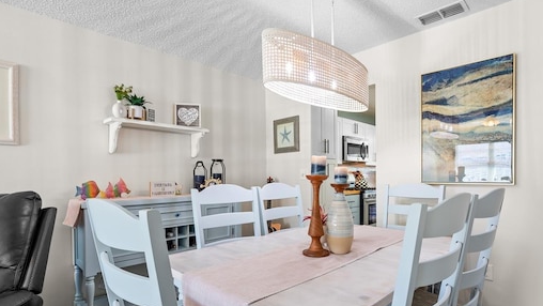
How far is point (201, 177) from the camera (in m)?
3.079
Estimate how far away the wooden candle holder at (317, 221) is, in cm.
130.1
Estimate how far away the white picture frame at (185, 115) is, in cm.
290.6
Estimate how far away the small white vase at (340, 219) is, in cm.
129.2
